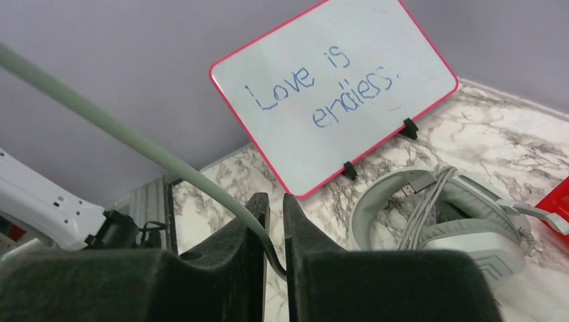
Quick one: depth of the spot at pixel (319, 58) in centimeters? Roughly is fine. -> 56 cm
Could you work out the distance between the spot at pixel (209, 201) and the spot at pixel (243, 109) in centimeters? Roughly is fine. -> 23 cm
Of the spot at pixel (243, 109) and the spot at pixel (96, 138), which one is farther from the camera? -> the spot at pixel (96, 138)
